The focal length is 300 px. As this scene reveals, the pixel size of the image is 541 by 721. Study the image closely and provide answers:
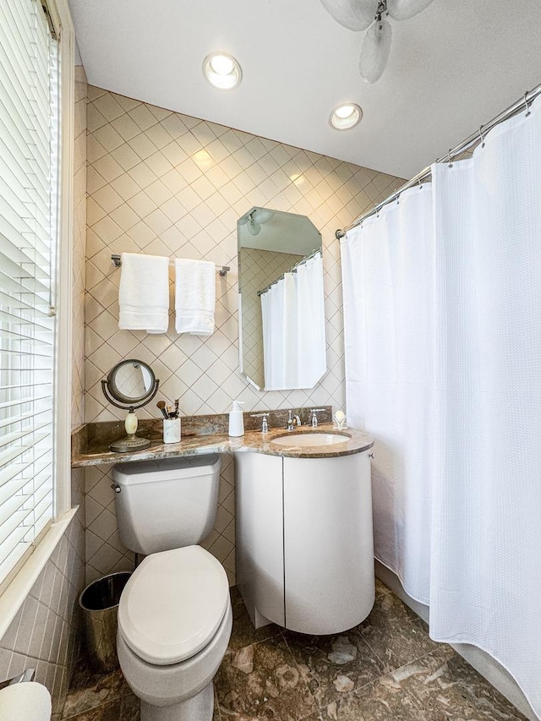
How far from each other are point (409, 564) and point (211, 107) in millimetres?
2473

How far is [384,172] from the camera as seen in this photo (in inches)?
84.0

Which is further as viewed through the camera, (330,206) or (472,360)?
(330,206)

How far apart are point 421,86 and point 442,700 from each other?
2.57m

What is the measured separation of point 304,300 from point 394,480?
1121 mm

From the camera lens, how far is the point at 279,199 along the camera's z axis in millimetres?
1814

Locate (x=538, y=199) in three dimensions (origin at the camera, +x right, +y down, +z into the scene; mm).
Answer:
(815, -492, 912)

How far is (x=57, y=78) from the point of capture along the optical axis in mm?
1035

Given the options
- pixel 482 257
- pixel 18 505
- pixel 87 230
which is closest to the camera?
pixel 18 505

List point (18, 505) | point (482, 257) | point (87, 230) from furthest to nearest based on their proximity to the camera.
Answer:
1. point (87, 230)
2. point (482, 257)
3. point (18, 505)

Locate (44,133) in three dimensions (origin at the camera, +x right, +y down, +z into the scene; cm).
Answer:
(-70, -71, 93)

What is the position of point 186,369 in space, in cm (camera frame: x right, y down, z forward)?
(-44, 5, 155)

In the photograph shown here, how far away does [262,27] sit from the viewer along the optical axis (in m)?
1.20

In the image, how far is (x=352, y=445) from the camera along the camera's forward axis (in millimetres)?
1312

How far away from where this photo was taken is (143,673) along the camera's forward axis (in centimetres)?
79

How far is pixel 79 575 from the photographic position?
1.24 metres

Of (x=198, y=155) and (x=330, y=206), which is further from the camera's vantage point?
(x=330, y=206)

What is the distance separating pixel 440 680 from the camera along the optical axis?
3.65ft

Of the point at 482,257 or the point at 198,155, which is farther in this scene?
the point at 198,155

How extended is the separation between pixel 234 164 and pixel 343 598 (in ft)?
7.24

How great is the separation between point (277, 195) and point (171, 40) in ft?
2.62

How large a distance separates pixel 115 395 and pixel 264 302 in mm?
908

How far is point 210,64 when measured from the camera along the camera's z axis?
137 centimetres
